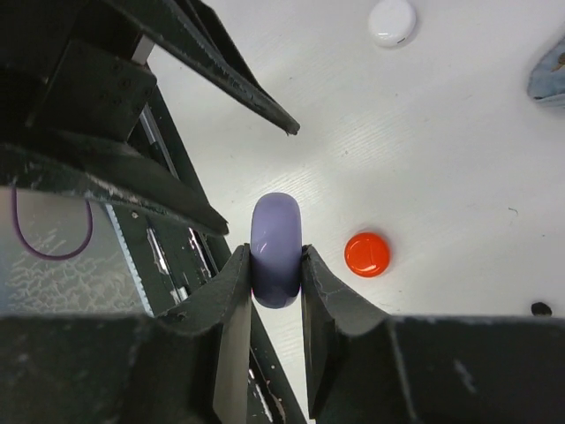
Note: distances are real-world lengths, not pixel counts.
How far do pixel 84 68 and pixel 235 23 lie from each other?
1.194 feet

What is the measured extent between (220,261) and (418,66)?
333 mm

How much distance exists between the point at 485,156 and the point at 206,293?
34.5cm

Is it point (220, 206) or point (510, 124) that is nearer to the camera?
point (510, 124)

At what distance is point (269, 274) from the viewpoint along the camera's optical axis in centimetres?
12.6

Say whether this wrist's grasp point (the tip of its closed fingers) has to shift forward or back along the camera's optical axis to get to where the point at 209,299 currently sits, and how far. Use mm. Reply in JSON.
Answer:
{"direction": "back", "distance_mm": 63}

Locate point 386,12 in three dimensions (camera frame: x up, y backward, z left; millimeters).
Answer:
(214, -364, -111)

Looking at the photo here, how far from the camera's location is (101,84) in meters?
0.150

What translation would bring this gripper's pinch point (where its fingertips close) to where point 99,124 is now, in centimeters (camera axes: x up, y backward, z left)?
(5.9, -1.2, 8.5)

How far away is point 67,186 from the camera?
13.0 centimetres

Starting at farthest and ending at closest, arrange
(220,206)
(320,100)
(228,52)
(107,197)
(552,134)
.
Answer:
(220,206) → (320,100) → (552,134) → (228,52) → (107,197)

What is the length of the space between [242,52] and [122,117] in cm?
32.1

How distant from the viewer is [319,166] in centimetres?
40.7

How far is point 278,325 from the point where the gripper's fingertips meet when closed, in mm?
304

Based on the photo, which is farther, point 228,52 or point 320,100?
point 320,100

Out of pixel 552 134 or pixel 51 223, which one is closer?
pixel 552 134

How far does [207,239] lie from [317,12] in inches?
12.53

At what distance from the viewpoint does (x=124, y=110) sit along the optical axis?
6.64 inches

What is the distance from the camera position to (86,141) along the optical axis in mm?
151

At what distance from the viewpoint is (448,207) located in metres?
0.355

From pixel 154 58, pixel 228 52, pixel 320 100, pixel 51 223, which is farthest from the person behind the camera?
pixel 51 223

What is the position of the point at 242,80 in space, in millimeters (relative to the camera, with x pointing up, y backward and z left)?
(49, -128, 15)

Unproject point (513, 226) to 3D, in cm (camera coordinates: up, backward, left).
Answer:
(-1.3, -33.3, -22.6)

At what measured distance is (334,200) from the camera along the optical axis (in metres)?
0.400

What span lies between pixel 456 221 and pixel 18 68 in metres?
0.362

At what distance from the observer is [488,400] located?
0.098 ft

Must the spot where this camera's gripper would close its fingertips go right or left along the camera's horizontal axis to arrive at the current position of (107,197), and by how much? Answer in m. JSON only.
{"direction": "left", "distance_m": 0.067}
